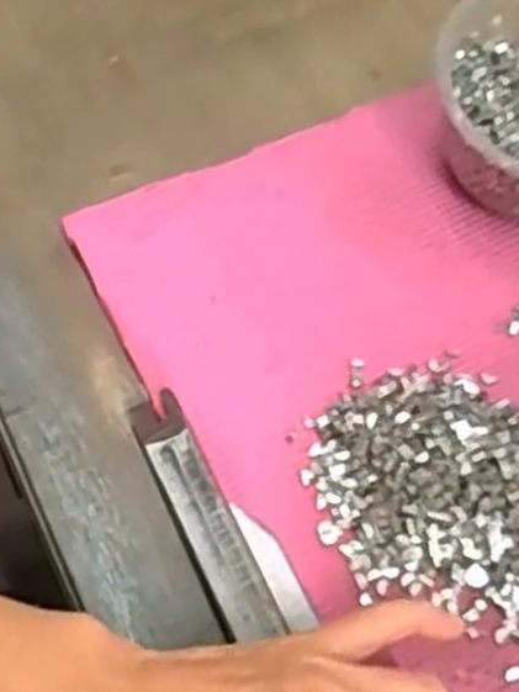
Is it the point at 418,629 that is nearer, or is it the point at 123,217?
the point at 418,629

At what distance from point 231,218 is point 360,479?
131mm

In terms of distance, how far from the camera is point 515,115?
43.2cm

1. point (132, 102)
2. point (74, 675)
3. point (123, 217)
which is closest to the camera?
point (74, 675)

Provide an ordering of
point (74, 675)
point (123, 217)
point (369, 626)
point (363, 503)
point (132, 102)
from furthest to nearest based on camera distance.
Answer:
point (132, 102) > point (123, 217) > point (363, 503) > point (369, 626) > point (74, 675)

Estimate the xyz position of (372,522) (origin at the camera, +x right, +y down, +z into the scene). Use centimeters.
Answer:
(4.4, 6.8, 39.0)

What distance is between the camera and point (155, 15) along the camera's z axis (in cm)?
50.8

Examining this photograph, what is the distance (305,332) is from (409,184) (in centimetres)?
9.4

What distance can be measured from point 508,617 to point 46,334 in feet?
0.72

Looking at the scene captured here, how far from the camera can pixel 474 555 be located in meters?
0.39

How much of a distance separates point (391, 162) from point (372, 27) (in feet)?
0.30

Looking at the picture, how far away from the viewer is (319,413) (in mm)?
410

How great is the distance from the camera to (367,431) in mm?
401

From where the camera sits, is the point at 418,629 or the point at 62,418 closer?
the point at 418,629

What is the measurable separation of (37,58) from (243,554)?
0.880 ft

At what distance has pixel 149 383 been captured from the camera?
406mm

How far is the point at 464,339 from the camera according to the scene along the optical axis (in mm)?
434

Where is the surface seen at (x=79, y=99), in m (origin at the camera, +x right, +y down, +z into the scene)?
(-0.089, -0.122, 0.477)

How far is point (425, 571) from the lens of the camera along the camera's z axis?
38.7cm

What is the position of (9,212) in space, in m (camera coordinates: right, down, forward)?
(-0.117, -0.062, 0.449)

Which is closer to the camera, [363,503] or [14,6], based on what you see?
[363,503]

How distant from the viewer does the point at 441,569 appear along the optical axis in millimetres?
389

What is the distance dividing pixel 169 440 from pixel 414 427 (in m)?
0.10
